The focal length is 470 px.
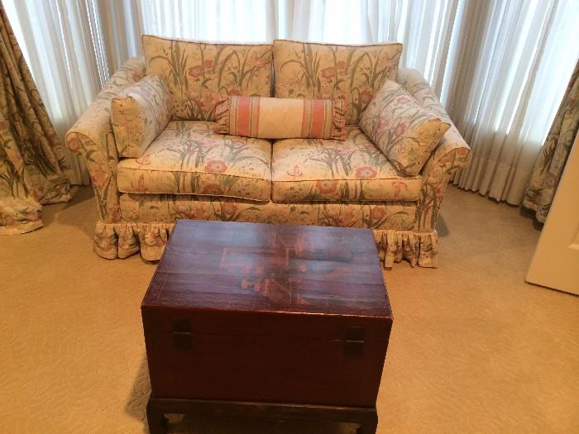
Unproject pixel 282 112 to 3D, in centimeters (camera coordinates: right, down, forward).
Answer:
(-3, -50, 223)

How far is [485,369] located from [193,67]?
1844 millimetres

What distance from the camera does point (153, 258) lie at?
2.11 metres

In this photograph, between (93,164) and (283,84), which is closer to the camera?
(93,164)

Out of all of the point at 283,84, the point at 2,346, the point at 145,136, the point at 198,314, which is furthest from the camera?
the point at 283,84

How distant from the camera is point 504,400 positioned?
1568mm

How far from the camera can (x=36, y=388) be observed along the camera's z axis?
5.04 ft

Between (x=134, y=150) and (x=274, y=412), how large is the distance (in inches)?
47.1

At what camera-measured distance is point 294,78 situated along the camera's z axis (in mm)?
2361

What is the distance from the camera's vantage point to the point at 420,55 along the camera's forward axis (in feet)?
8.92

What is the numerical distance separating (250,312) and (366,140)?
135 cm

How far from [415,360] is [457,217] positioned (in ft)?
3.72

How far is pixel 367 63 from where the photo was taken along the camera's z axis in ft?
7.72

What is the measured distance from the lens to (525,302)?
2.01m

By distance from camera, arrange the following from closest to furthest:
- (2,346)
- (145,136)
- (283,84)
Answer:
(2,346) → (145,136) → (283,84)

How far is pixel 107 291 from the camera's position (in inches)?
77.1

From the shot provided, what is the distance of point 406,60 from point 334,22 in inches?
18.9

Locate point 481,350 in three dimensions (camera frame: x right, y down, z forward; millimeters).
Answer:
(714, 498, 1758)

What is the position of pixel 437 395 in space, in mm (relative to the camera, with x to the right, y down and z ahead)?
(492, 596, 1578)

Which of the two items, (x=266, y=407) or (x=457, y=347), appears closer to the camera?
(x=266, y=407)

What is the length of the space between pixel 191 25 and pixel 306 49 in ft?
2.31

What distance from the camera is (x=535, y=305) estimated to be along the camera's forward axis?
200cm

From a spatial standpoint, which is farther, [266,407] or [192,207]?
[192,207]
